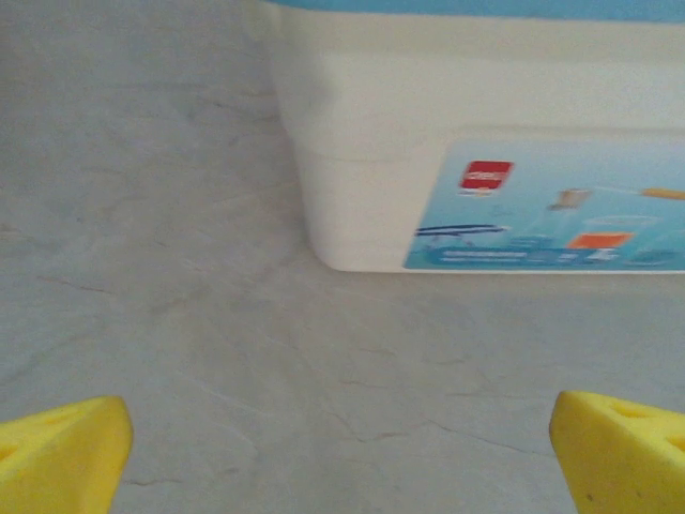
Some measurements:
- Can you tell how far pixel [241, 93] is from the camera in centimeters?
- 30.8 centimetres
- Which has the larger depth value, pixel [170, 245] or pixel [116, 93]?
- pixel [116, 93]
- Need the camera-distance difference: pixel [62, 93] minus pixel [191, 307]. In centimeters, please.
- 8.1 centimetres
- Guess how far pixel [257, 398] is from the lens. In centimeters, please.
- 20.1 centimetres
